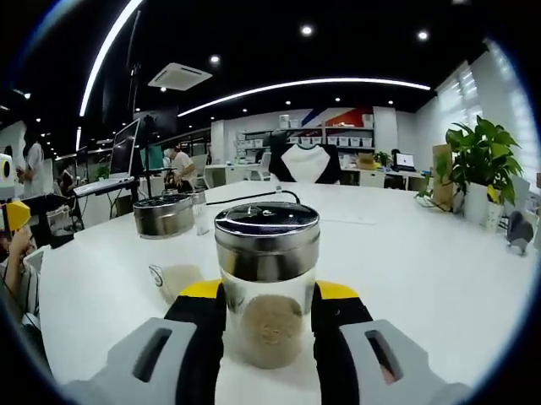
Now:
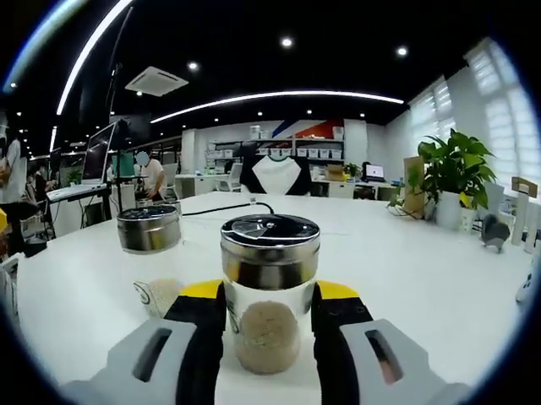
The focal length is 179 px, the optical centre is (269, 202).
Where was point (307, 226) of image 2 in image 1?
[307, 212]
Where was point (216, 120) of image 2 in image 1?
[245, 110]
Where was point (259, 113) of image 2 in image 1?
[288, 102]
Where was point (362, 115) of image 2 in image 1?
[390, 102]
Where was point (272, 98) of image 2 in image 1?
[299, 87]
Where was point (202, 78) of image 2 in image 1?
[224, 71]
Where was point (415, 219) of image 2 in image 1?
[443, 212]
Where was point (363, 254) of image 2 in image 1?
[386, 246]
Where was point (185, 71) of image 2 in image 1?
[207, 65]
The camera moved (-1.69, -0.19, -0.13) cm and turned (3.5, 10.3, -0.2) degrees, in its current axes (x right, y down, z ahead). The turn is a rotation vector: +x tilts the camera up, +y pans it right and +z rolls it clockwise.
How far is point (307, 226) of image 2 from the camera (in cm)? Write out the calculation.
In image 1: (307, 212)
Lens distortion: small
Without the rotation = (307, 212) rotated by (-3.5, -10.3, 0.2) degrees = (274, 223)
Parallax in x = 274 - 307 = -33 px
Pixels from centre = 274 - 269 = 5 px
Depth = (focal length * move right - pixels from centre * move ahead) / parallax = (179 * (-1.69) - 5 * (-0.13)) / (-33) = (-302.51 - (-0.65)) / (-33) = -301.86 / (-33) = 9.1 cm
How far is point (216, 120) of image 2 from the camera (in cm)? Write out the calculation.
In image 1: (245, 110)
Lens distortion: too large to triangulate
Depth ~ 540.9 cm
